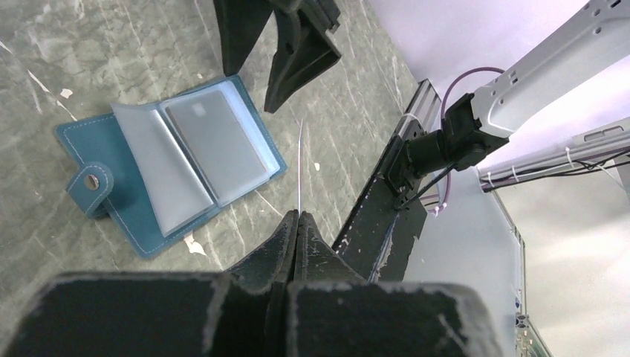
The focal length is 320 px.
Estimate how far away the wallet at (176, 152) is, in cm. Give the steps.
True span ≈ 16.8 cm
Edge pixels: (78, 205), (255, 110)
Span in pixels = √((255 - 78)² + (205 - 110)²) = 201 px
Depth = focal length × true span / span in pixels = 320 × 16.8 / 201 = 26.7 cm
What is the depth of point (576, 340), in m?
1.281
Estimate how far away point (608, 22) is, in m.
0.292
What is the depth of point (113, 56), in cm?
25.2
